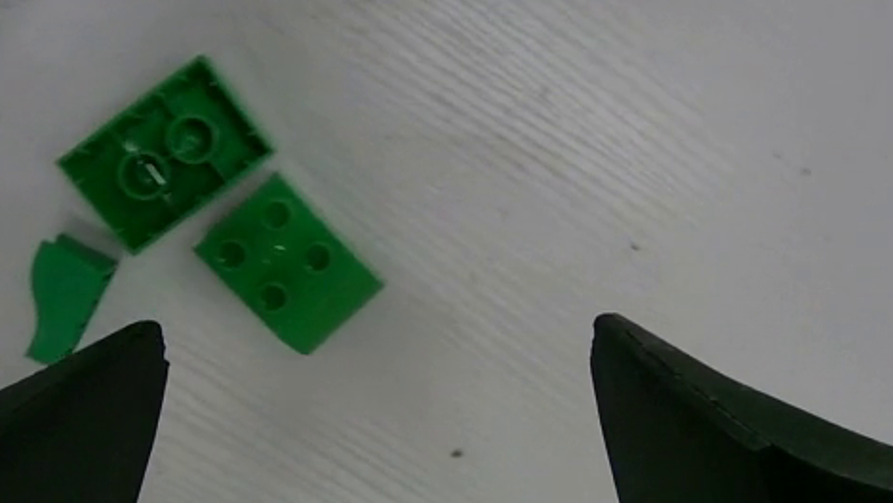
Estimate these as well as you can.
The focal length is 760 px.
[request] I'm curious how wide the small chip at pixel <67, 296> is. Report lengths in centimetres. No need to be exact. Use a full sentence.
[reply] The width across the small chip at pixel <67, 296> works out to 2 cm.
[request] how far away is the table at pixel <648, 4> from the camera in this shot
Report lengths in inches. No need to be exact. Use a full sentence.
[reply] The camera is separated from the table at pixel <648, 4> by 9 in.
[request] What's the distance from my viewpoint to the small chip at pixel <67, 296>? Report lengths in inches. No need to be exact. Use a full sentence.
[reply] The small chip at pixel <67, 296> has a depth from the camera of 8 in.
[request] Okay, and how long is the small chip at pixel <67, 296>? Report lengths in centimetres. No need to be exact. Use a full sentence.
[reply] Tip to tip, the small chip at pixel <67, 296> measures about 3 cm.
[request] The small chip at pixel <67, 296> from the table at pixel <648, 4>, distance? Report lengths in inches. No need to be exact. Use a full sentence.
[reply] The Euclidean distance from the small chip at pixel <67, 296> to the table at pixel <648, 4> measures 7 in.
